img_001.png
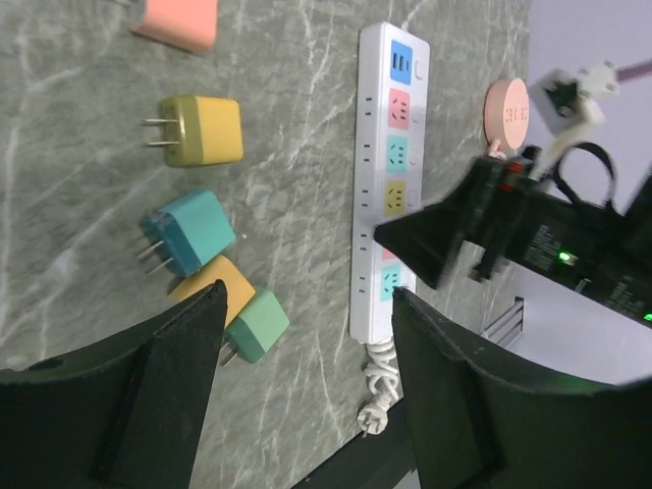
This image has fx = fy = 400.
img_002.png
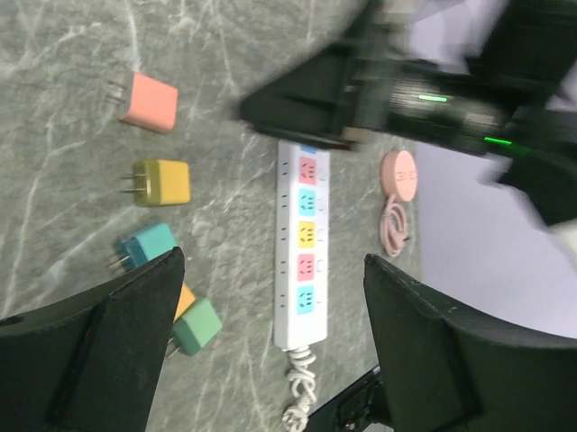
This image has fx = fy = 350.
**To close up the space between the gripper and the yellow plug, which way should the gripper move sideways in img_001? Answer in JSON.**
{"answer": "left"}

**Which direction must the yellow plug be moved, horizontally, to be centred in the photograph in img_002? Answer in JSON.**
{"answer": "right"}

